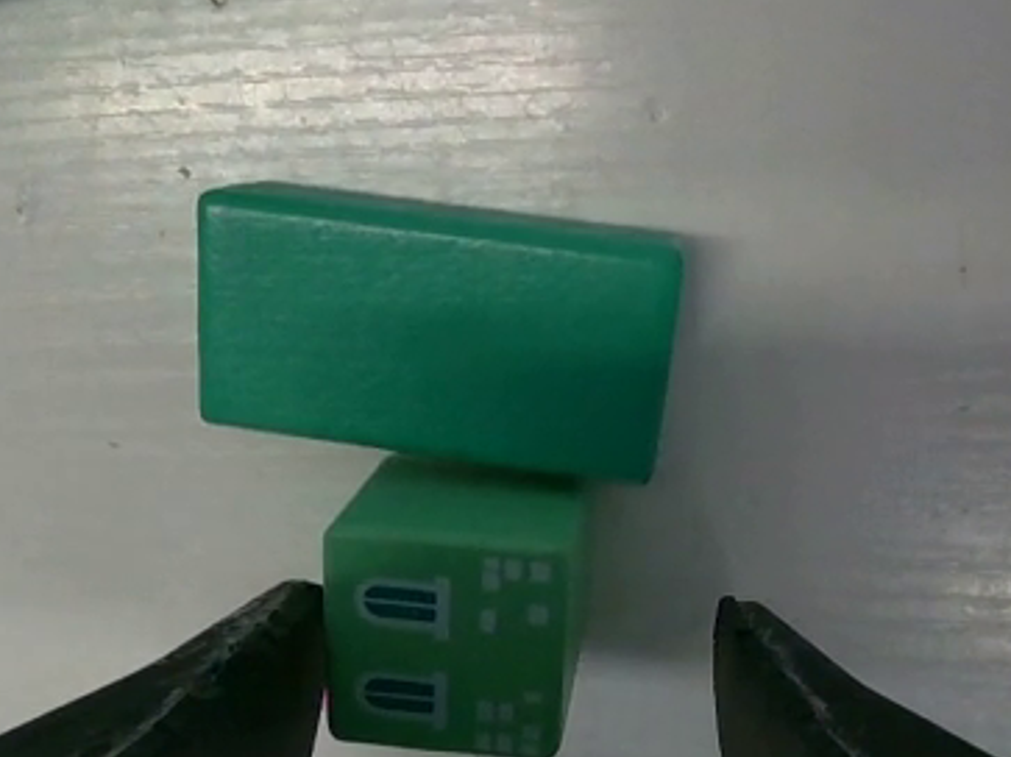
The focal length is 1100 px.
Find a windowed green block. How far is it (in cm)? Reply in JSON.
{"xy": [455, 566], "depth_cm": 12.8}
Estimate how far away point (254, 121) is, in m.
0.142
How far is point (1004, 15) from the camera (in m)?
0.128
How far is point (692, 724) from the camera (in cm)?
16.4
